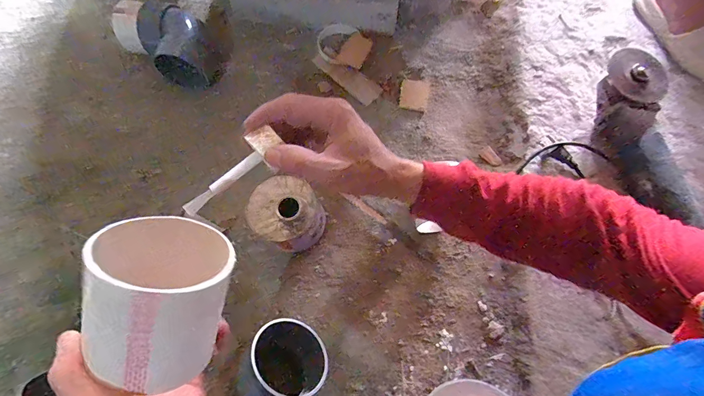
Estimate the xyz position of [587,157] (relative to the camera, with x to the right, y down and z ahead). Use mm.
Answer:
(384, -66, 573)

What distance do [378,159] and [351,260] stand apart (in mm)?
292

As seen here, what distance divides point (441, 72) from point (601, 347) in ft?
1.747

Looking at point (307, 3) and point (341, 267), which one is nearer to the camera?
point (341, 267)

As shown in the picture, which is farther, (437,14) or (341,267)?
(437,14)

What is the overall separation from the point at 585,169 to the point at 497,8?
1.307ft

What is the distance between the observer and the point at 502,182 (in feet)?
1.064

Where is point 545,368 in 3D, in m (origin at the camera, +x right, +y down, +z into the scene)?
(0.265, 0.233, 0.482)

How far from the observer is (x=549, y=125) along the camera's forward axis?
615 mm

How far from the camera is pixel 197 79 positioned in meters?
0.657

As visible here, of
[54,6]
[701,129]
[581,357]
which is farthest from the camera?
[54,6]

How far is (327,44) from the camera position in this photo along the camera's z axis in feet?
2.279

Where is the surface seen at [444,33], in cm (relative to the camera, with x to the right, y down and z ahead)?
(19.0, -33.7, 72.1)

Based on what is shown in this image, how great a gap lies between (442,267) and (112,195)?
582 mm

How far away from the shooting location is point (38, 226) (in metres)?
0.595

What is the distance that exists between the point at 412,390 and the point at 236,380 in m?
0.250

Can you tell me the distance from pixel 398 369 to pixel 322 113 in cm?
39.7

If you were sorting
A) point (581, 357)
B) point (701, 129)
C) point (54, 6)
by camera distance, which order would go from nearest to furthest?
point (581, 357), point (701, 129), point (54, 6)

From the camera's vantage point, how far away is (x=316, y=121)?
30.4cm

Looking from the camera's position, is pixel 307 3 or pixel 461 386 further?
pixel 307 3

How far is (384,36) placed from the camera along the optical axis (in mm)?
692

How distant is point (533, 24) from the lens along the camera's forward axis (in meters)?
0.702

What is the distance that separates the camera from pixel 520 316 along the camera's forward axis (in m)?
0.512
